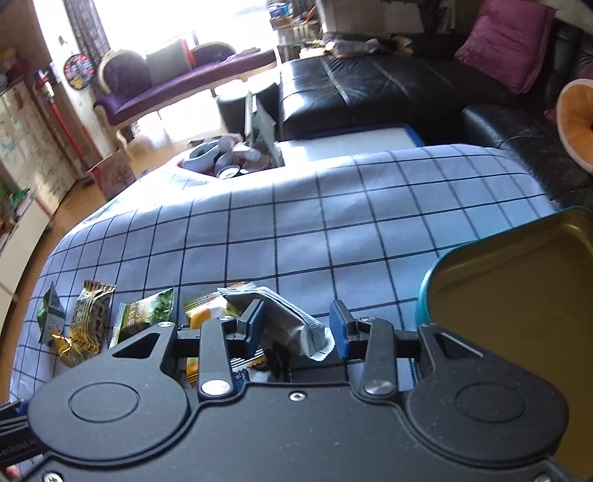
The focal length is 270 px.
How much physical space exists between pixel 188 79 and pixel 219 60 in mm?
350

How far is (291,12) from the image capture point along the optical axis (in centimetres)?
151.5

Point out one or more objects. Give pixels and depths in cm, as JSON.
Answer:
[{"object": "silver packet", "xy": [297, 326], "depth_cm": 14.7}, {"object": "tin", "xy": [500, 297], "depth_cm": 15.7}]

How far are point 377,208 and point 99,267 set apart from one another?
290 millimetres

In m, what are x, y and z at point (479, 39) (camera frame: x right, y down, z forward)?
(0.992, -1.118, 0.978)

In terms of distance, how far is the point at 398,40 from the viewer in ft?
4.203

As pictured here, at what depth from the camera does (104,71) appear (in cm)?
167.6

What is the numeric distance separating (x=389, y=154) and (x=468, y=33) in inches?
78.45

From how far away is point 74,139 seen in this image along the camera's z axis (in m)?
1.647

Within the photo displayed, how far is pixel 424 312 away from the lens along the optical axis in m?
0.142

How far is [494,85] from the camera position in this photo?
90.4 cm

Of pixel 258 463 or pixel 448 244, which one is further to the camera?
pixel 448 244

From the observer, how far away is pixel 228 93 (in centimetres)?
150.9

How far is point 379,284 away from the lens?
187mm

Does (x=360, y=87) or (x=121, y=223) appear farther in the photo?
(x=360, y=87)

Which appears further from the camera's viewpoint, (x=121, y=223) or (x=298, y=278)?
(x=121, y=223)

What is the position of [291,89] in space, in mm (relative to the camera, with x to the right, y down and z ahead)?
(-42, -699, 1147)

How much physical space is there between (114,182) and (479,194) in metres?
0.814
